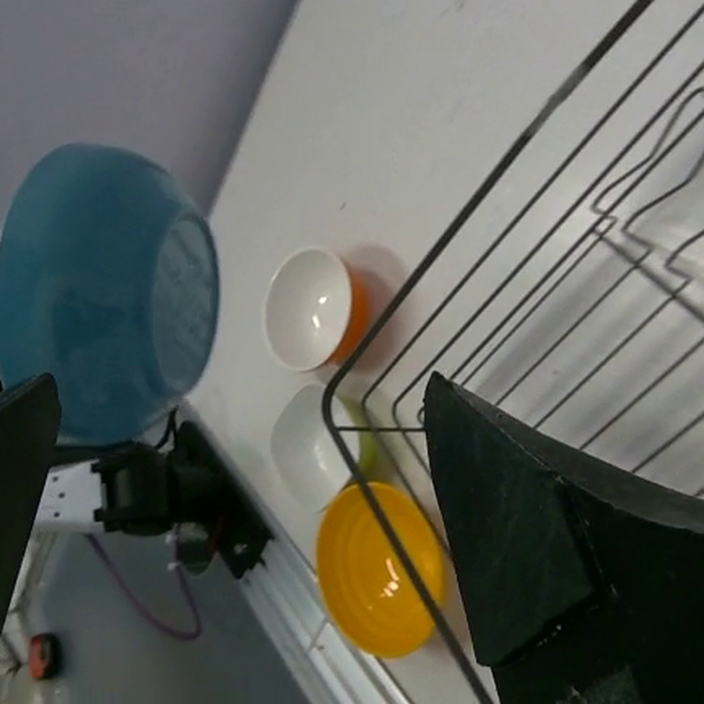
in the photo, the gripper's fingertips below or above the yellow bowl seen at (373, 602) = above
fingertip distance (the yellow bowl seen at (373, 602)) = 43.6 centimetres
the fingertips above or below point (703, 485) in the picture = above
